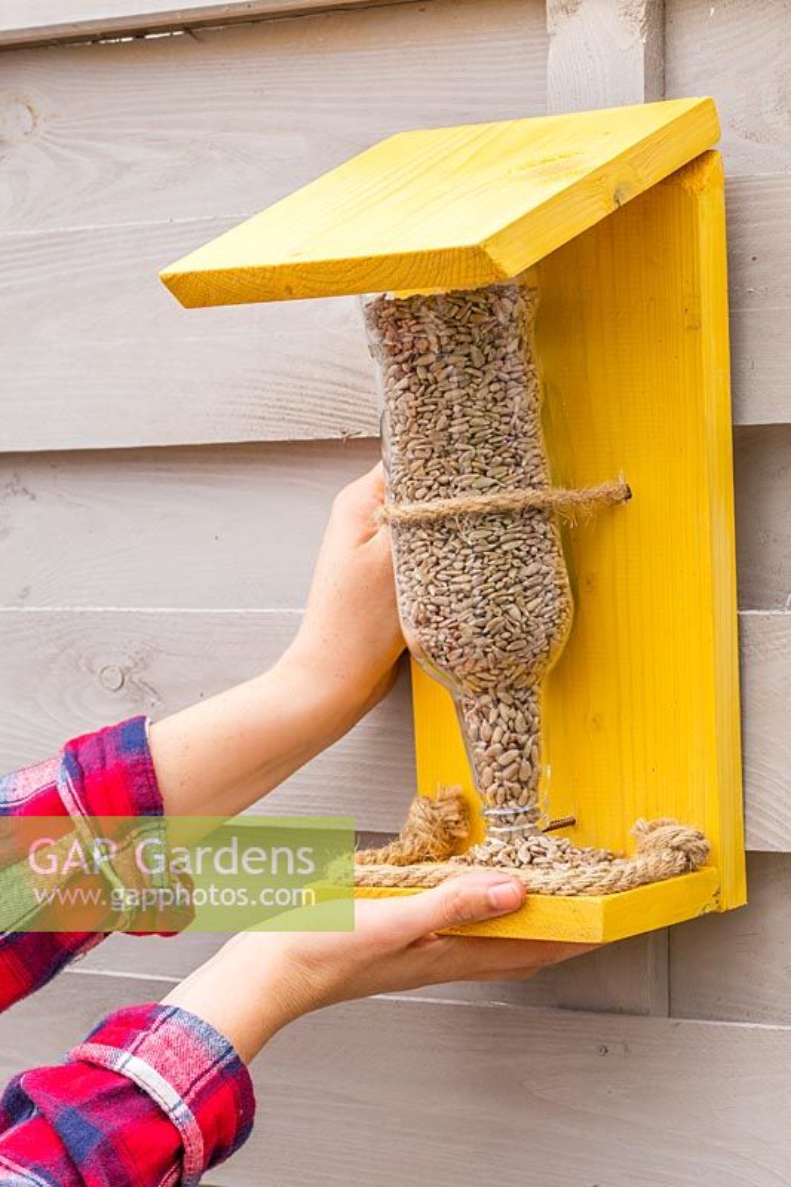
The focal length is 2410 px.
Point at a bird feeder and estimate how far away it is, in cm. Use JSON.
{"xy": [518, 479], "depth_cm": 105.6}
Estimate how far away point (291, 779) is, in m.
1.240
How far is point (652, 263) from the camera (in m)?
1.086
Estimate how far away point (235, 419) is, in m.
1.223
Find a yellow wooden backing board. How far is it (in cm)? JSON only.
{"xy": [638, 551], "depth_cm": 110.6}
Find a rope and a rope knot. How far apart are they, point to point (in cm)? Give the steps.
Rope: pixel (554, 877), depth ≈ 104.7 cm
Rope knot: pixel (671, 842), depth ≈ 108.3 cm
Difference in the image plane ≈ 5.6 cm
Depth difference = 108.3 − 104.7 = 3.6 cm
Distance = √(difference in the image plane² + depth difference²) = √(5.6² + 3.6²) = 6.7 cm
